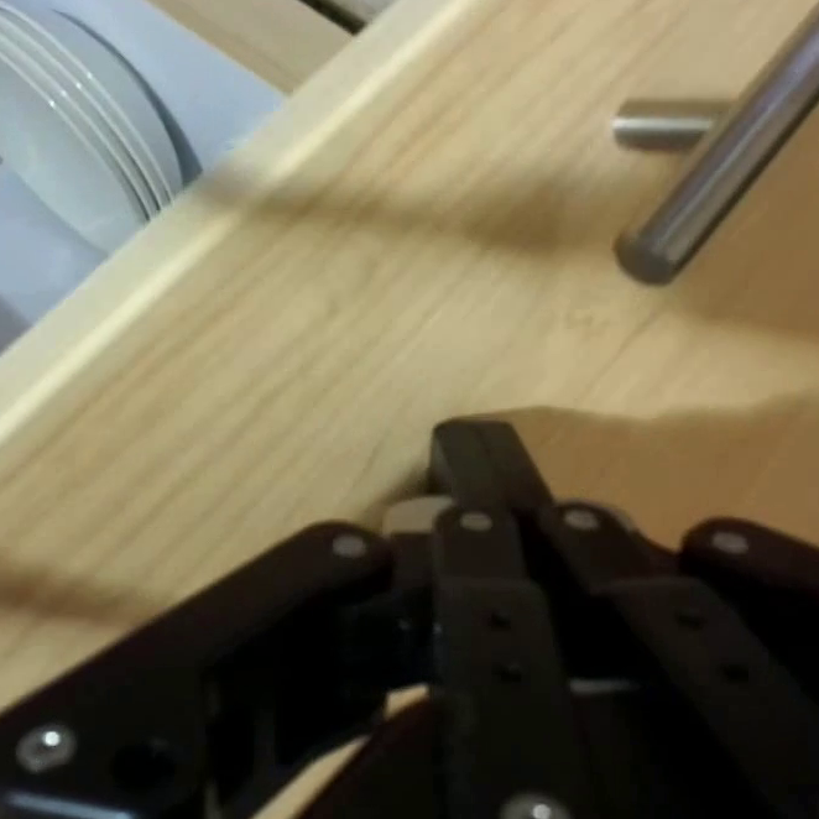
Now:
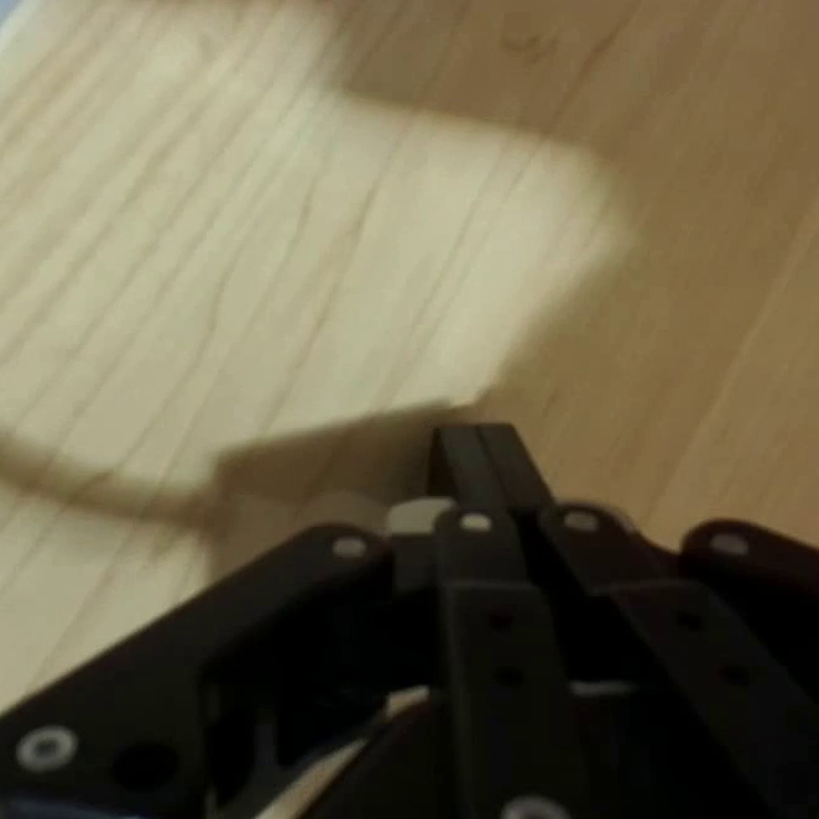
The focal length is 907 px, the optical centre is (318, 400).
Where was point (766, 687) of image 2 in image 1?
on the gripper
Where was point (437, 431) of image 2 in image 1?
moved
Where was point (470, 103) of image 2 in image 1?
hidden
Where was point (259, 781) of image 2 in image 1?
on the gripper
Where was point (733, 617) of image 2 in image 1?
on the gripper
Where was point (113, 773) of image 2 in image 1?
on the gripper
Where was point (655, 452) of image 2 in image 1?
hidden
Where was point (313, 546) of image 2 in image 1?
on the gripper
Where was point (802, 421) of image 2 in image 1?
hidden
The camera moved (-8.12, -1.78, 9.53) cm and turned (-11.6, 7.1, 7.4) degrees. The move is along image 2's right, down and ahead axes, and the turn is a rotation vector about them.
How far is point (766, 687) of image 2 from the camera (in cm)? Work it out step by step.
Match in image 1: it moves with the camera, so can't triangulate
Depth by eye ≈ 8.6 cm
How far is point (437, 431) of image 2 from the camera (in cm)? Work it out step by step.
Match in image 1: it moved, so can't triangulate
Depth by eye ≈ 17.3 cm
